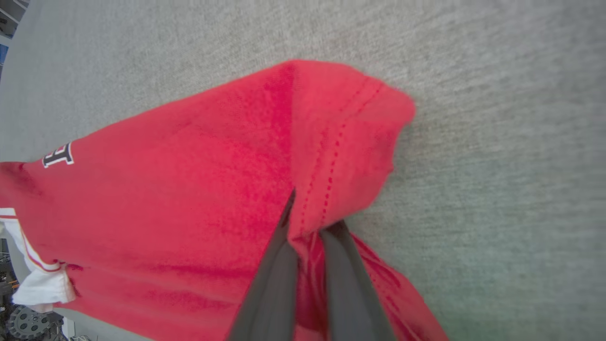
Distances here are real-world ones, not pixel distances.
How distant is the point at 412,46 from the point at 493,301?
0.091 meters

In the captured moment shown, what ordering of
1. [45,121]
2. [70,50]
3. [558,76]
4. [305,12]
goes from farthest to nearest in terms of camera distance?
1. [45,121]
2. [70,50]
3. [305,12]
4. [558,76]

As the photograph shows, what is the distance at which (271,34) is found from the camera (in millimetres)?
99

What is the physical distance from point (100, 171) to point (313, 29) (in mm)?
171

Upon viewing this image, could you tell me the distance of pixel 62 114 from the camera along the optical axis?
0.192m

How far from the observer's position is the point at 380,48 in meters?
0.081

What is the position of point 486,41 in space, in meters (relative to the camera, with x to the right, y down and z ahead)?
(0.056, -0.039, 0.068)

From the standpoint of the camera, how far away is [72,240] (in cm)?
19.6

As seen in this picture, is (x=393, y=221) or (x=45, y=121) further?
(x=45, y=121)

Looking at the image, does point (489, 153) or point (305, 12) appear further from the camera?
point (305, 12)

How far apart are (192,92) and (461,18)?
11.8 centimetres

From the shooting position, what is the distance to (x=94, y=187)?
6.67 inches

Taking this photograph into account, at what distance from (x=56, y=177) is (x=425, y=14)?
28.6cm

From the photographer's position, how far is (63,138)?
193 millimetres

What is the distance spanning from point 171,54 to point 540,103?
0.523ft

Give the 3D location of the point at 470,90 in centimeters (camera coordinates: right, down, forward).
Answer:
(5.3, -2.4, 7.1)

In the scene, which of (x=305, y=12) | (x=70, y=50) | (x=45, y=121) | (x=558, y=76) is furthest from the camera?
(x=45, y=121)

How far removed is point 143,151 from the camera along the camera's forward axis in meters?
0.135

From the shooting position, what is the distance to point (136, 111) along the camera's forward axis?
14.2cm

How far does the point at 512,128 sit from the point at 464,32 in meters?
0.033

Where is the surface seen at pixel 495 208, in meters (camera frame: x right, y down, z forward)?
(0.061, 0.013, 0.072)

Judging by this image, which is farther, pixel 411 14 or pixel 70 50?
pixel 70 50

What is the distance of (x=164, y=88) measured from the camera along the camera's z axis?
129 mm
